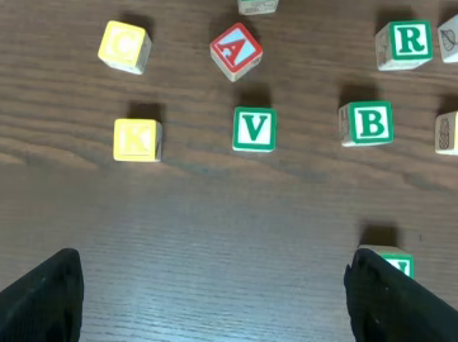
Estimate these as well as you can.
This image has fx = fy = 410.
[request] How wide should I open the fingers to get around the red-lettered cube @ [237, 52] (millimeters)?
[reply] Around 33 millimeters.
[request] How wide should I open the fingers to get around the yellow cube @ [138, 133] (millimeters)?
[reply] Around 33 millimeters.
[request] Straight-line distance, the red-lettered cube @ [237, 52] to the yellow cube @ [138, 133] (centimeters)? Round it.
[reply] Around 9 centimeters.
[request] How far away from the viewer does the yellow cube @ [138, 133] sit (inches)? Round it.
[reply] Around 12 inches.
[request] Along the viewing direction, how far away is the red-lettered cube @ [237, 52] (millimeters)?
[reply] Around 303 millimeters.
